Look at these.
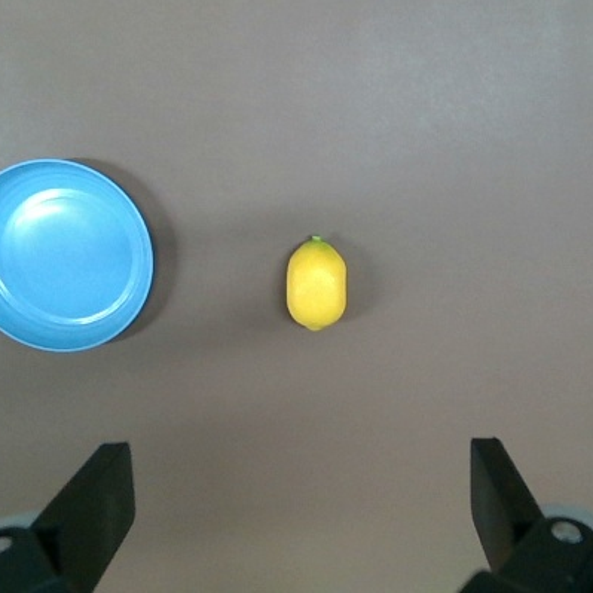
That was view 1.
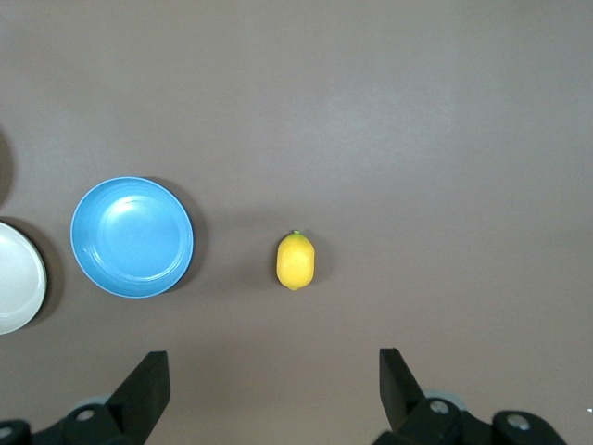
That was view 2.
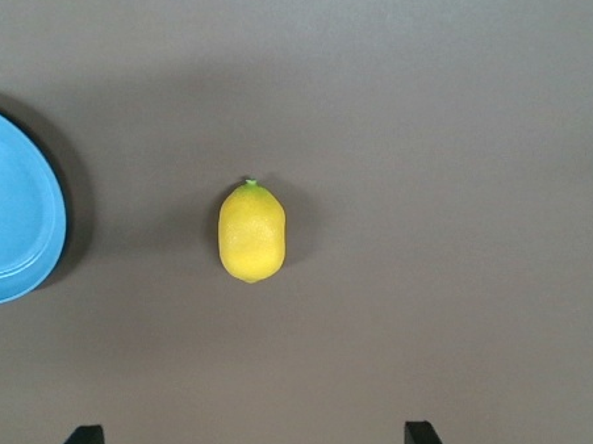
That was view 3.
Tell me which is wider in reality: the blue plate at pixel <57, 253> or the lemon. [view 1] the blue plate
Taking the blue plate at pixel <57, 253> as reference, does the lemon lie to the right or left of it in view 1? right
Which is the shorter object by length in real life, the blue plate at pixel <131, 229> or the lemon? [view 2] the lemon
